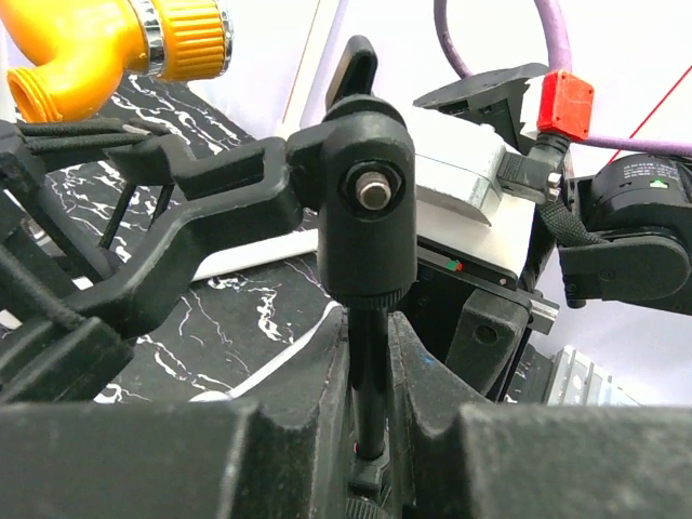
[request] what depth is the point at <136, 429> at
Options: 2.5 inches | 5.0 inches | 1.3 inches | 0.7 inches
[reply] 1.3 inches
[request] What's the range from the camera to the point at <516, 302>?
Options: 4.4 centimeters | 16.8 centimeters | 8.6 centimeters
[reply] 16.8 centimeters
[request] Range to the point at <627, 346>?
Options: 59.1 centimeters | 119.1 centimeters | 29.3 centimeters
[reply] 59.1 centimeters
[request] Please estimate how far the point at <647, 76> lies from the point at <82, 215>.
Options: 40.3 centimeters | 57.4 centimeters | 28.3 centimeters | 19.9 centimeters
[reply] 57.4 centimeters
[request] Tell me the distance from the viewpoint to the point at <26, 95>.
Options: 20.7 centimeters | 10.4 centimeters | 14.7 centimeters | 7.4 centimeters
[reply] 14.7 centimeters
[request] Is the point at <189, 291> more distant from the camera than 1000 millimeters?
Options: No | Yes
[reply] No
